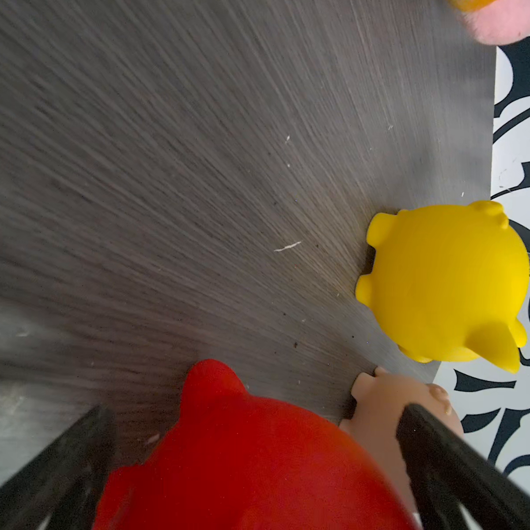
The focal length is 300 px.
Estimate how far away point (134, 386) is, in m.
0.13
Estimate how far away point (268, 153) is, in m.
0.14
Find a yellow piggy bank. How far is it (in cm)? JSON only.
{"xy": [444, 288], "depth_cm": 19.5}
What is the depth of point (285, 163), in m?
0.15
